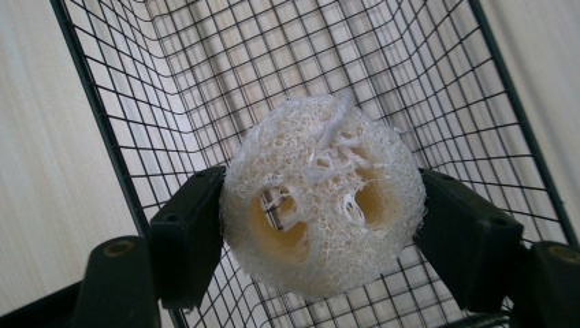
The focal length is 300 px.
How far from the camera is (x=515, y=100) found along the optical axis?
4.27 inches

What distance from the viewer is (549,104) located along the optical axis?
17.5cm

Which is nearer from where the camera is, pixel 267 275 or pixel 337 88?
pixel 267 275

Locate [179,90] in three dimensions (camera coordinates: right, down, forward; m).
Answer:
(-0.072, -0.048, 0.194)

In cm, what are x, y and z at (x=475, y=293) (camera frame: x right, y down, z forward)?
(4.2, 3.0, 6.7)

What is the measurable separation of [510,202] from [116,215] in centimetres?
25.1

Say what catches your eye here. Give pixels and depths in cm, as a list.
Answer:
- loofah (322, 198): 7.3 cm

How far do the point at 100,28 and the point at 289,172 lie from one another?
0.203 meters

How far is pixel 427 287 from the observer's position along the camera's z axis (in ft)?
0.604

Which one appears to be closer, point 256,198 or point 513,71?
point 256,198

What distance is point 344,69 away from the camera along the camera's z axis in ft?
0.605

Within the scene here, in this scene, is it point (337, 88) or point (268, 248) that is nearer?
point (268, 248)

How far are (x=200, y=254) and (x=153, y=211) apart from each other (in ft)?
0.467

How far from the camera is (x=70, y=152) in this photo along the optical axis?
202 mm

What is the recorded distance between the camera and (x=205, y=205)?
0.075 metres

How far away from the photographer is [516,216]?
0.181 metres

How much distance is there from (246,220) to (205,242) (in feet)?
0.038

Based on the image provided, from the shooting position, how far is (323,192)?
0.073 m
